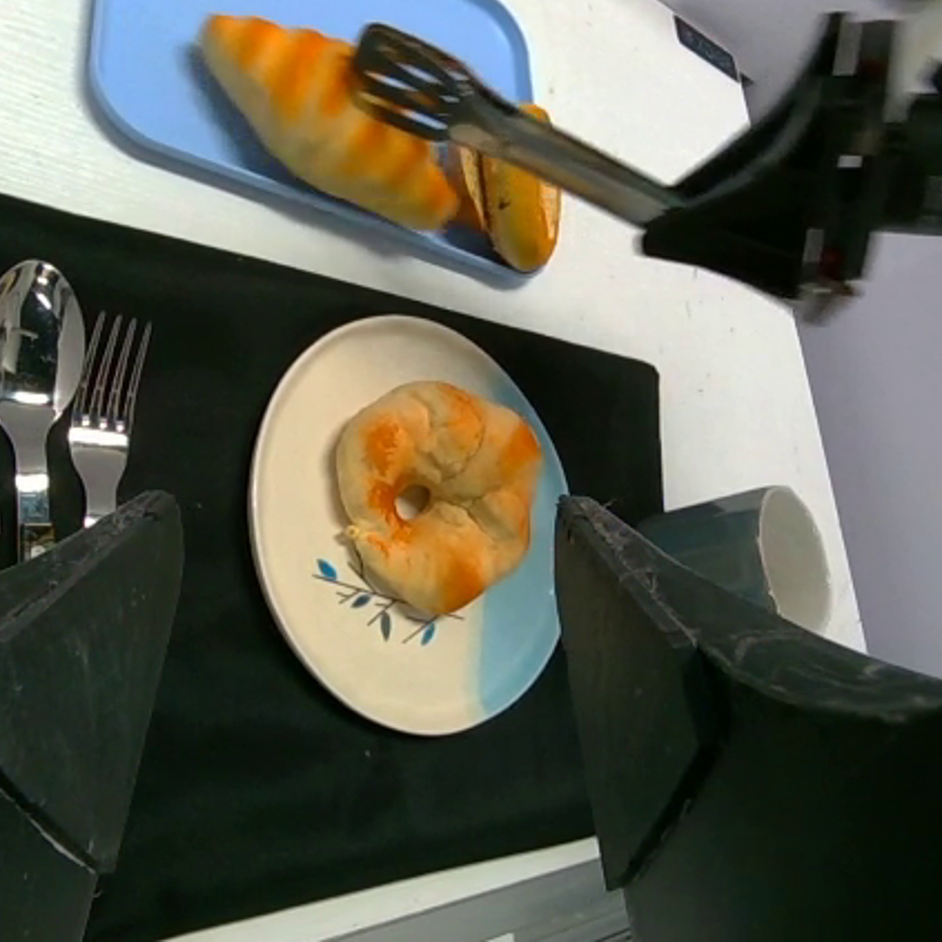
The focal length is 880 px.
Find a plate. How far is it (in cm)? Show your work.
Pixel: (424, 675)
Edges: (396, 728), (415, 319)
Apparent size = √((415 - 396)² + (728 - 319)²) = 409 px
Real size ≈ 20.6 cm
Depth = focal length · real size / apparent size = 880 · 20.6 / 409 = 44.3 cm
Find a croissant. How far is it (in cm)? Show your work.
Pixel: (286, 79)
Edges: (245, 18), (414, 228)
Apparent size = √((414 - 245)² + (228 - 18)²) = 270 px
Real size ≈ 13.3 cm
Depth = focal length · real size / apparent size = 880 · 13.3 / 270 = 43.3 cm
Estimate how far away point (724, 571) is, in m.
0.457
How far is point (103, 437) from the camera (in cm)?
34.7
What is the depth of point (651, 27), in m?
0.801
